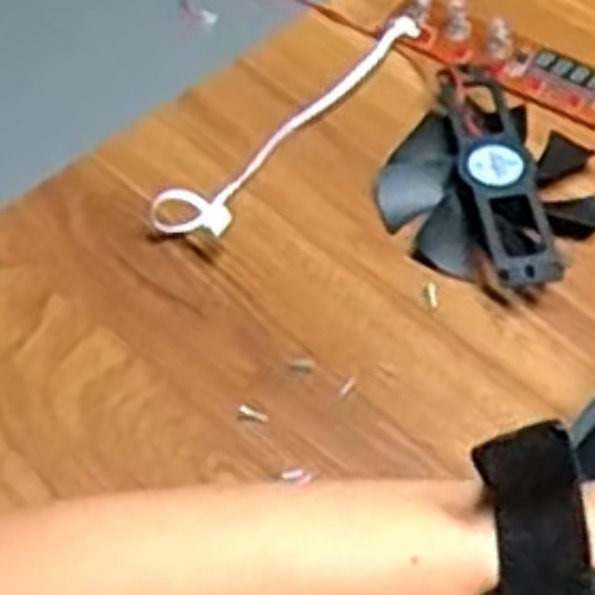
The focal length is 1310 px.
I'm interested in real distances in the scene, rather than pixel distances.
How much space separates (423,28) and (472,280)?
171 mm

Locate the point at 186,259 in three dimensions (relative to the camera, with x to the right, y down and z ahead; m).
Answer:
(-0.052, -0.018, 0.617)

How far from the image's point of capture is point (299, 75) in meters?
0.685

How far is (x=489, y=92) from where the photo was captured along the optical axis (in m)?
0.659

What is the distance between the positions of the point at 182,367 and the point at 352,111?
171 mm

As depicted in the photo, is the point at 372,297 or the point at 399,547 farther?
the point at 372,297

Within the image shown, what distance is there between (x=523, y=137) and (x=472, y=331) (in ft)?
0.374

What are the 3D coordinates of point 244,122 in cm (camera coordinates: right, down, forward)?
(-2.7, -8.8, 66.3)

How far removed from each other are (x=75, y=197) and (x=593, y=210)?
250mm

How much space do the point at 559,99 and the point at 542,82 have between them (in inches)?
0.56

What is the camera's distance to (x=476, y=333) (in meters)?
0.587

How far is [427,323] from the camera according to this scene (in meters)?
0.591

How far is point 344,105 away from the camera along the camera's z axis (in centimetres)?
66.9

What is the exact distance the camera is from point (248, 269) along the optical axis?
615 millimetres

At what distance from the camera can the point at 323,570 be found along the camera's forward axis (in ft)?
0.990

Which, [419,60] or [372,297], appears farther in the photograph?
[419,60]

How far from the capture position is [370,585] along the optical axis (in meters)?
0.301

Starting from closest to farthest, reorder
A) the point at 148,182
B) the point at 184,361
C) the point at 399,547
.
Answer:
1. the point at 399,547
2. the point at 184,361
3. the point at 148,182

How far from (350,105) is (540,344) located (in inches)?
6.52

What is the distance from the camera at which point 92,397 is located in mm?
572

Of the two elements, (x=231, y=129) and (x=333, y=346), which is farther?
(x=231, y=129)

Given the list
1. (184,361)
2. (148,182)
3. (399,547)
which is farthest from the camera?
(148,182)

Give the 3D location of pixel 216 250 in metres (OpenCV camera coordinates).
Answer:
(-0.038, -0.022, 0.618)
